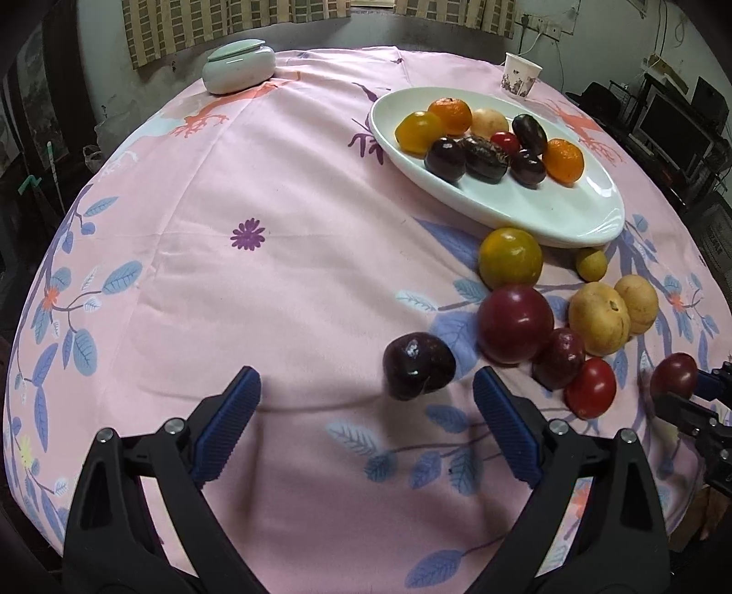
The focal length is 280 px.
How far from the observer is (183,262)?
0.161m

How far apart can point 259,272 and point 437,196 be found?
120 millimetres

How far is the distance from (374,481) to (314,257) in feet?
0.411

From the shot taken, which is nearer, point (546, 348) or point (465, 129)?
point (546, 348)

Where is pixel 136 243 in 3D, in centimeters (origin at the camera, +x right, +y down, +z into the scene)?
(-18.5, -3.8, 16.9)

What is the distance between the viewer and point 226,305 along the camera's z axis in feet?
0.479

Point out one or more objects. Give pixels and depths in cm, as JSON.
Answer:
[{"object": "counter", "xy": [228, 297], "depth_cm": 14.9}, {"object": "dark plum", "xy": [418, 365], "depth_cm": 11.1}]

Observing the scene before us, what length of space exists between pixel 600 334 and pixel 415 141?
0.623 feet

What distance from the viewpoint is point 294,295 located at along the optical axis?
0.497ft

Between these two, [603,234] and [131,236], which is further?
[131,236]

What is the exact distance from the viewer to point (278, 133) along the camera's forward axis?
250mm

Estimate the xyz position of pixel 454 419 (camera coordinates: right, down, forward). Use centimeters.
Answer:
(4.1, 6.0, 11.7)

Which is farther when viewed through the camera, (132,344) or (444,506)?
(132,344)

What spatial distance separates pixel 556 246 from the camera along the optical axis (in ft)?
0.503

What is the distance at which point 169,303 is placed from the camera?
145 millimetres

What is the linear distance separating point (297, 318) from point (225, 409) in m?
0.069

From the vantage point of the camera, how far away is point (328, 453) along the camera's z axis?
0.108m

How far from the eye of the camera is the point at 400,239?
173 millimetres
